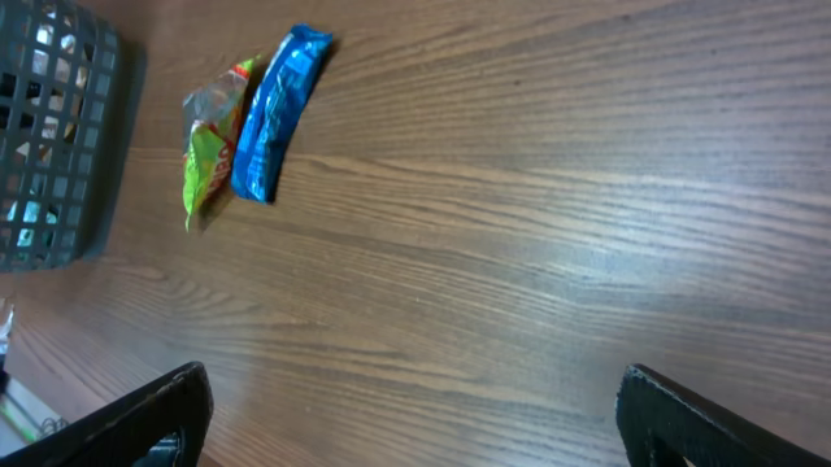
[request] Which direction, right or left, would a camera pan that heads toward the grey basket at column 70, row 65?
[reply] left
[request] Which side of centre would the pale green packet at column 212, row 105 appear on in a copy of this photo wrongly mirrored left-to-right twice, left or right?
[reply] left
